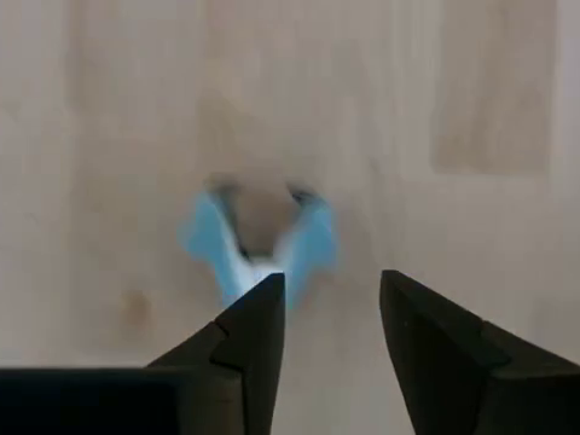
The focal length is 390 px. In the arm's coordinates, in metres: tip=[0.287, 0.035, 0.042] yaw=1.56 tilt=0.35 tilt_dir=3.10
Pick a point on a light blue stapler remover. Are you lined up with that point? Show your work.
Light blue stapler remover: pixel (308, 242)
Spot straight below the gripper: (319, 265)
Error right in the picture ≈ -0.004 m
Error up in the picture ≈ 0.010 m
Picture right, in the arm's axes = (cos(yaw), sin(yaw)) = (cos(1.56), sin(1.56)) = (0.011, 1.000)
Picture up, in the arm's axes = (-sin(yaw), cos(yaw)) = (-1.000, 0.011)
Move = error right × picture right + error up × picture up = -0.004 × (0.011, 1.000) + 0.010 × (-1.000, 0.011) = (-0.010, -0.004) m
New position = tip + move = (0.287, 0.035) + (-0.010, -0.004) = (0.277, 0.031) m
Length of the move = √((-0.010)² + (-0.004)²) = 0.011 m
Lined up (within 0.02 m)? 0.011 < 0.02, so yes
